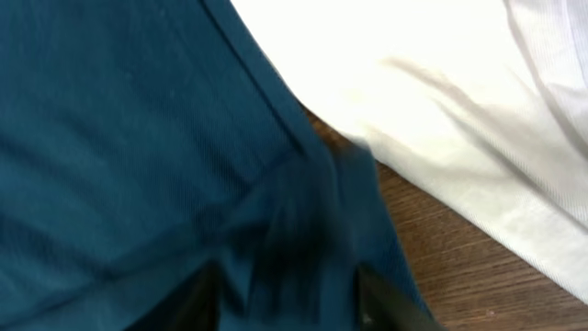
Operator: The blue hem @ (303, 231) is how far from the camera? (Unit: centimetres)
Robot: Roughly 12.7 centimetres from the viewpoint.
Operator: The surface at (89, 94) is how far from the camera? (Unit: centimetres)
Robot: Roughly 16.0 centimetres from the viewpoint.
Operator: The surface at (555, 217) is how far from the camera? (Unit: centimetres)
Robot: Roughly 10.5 centimetres from the viewpoint.
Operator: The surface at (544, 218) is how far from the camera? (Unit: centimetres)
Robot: Roughly 10.6 centimetres from the viewpoint.
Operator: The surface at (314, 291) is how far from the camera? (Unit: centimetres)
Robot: Roughly 12.8 centimetres from the viewpoint.
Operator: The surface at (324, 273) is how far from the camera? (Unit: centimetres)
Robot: Roughly 12.6 centimetres from the viewpoint.
